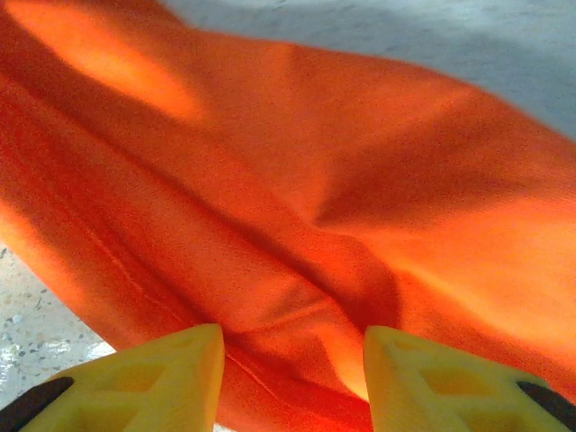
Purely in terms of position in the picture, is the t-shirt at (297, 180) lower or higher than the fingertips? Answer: The t-shirt at (297, 180) is higher in the picture.
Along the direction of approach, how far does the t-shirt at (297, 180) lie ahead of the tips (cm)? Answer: Around 7.9 centimeters to go.
